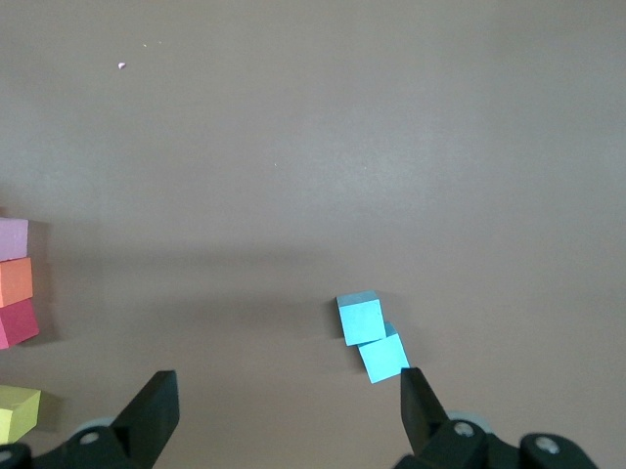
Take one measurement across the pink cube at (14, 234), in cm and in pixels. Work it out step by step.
Physical size: about 6.1 cm
Opposite edges: (14, 219), (14, 258)
Apparent size = 258 - 219 = 39 px
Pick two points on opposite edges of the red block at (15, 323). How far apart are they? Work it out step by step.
Physical size: about 5.6 cm
Opposite edges: (10, 305), (20, 341)
Apparent size = sqrt((20 - 10)^2 + (341 - 305)^2) = 37 px
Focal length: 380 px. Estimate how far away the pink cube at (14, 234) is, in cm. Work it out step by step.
Depth = focal length * physical size / apparent size = 380 * 6.1 / 39 = 59.4 cm
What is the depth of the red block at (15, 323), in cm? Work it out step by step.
Depth = focal length * physical size / apparent size = 380 * 5.6 / 37 = 57.5 cm
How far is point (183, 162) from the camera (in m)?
0.575
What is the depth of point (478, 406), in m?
0.613
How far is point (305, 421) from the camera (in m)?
0.613
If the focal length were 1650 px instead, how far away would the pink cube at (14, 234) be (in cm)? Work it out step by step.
Depth = focal length * physical size / apparent size = 1650 * 6.1 / 39 = 258.1 cm
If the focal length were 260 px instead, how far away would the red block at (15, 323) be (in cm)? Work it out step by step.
Depth = focal length * physical size / apparent size = 260 * 5.6 / 37 = 39.4 cm
